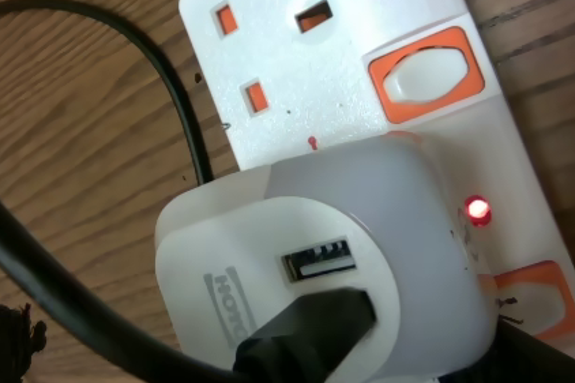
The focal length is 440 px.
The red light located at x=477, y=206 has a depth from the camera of 9.5 centimeters.
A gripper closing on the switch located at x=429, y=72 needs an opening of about 1.1 centimeters.
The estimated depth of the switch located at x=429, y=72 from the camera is 9.6 centimeters.
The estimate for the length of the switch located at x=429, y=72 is 1.8 centimeters.
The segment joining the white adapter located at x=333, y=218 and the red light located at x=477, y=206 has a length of 4.1 centimeters.
